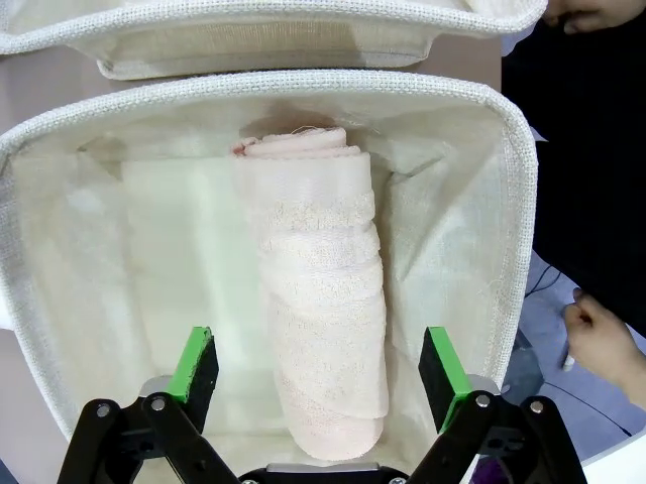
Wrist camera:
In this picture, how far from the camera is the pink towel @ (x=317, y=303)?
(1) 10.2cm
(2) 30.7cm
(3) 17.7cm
3
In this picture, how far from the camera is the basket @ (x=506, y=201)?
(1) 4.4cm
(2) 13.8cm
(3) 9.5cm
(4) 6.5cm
2
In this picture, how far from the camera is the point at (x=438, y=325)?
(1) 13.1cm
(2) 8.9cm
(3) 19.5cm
3
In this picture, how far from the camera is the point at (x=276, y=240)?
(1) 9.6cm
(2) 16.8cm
2
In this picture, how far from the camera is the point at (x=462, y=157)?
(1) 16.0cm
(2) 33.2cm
1
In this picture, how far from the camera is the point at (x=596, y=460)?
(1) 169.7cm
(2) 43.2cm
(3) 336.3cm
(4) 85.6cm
2
